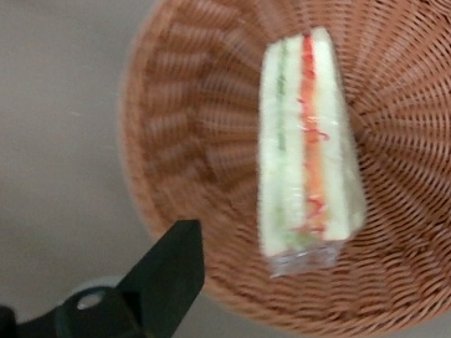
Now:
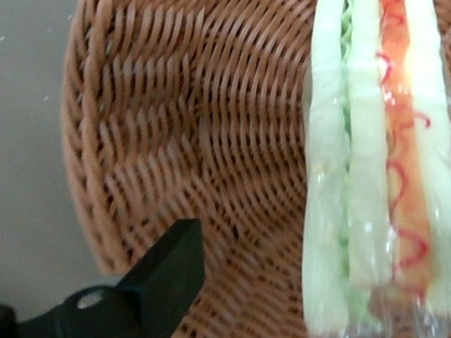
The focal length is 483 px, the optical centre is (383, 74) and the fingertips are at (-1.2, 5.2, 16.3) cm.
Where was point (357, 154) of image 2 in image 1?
[285, 162]
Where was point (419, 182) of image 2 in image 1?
[319, 172]
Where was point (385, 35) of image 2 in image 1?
[302, 87]
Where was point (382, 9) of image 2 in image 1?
[301, 69]
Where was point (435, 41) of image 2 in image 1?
[332, 87]
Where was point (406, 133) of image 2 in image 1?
[314, 145]
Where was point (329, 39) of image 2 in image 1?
[271, 91]
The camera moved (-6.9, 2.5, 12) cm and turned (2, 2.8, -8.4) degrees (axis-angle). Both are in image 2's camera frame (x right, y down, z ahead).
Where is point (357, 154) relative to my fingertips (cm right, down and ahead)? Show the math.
Same point in image 1: (285, 162)
Lens distortion: small
Without the rotation = (285, 162) rotated by (-2, -2.8, 8.4) degrees = (246, 163)
Disparity in x = 246 − 357 = -111 px
Pixels from centre = 246 − 383 = -137 px
Depth = (focal length × move right − pixels from centre × move ahead) ÷ disparity = (483 × (-6.9) − (-137) × 12) ÷ (-111) = (-3332.7 − (-1644)) ÷ (-111) = -1688.7 ÷ (-111) = 15.2 cm
Right of the camera = (x − centre x) × depth ÷ focal length = (357 − 383) × 15.2 ÷ 483 = -0.8 cm
Down from the camera = (y − centre y) × depth ÷ focal length = (154 − 74) × 15.2 ÷ 483 = 2.5 cm
Offset = (right, down, depth) − fingertips = (-0.8, 2.5, 15.2) − (-1.2, 5.2, 16.3) = (0.4, -2.7, -1.1) cm
Between the fingers? no
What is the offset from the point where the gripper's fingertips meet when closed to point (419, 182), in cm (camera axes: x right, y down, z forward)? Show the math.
Same point in image 1: (319, 172)
Lens distortion: small
Without the rotation = (319, 172) rotated by (-2, -2.8, 8.4) degrees = (279, 178)
Disparity in x = 279 − 419 = -140 px
Pixels from centre = 279 − 383 = -104 px
Depth = (focal length × move right − pixels from centre × move ahead) ÷ disparity = (483 × (-6.9) − (-104) × 12) ÷ (-140) = (-3332.7 − (-1248)) ÷ (-140) = -2084.7 ÷ (-140) = 14.9 cm
Right of the camera = (x − centre x) × depth ÷ focal length = (419 − 383) × 14.9 ÷ 483 = 1.1 cm
Down from the camera = (y − centre y) × depth ÷ focal length = (182 − 74) × 14.9 ÷ 483 = 3.3 cm
Offset = (right, down, depth) − fingertips = (1.1, 3.3, 14.9) − (-1.2, 5.2, 16.3) = (2.3, -1.9, -1.4) cm
Between the fingers? no
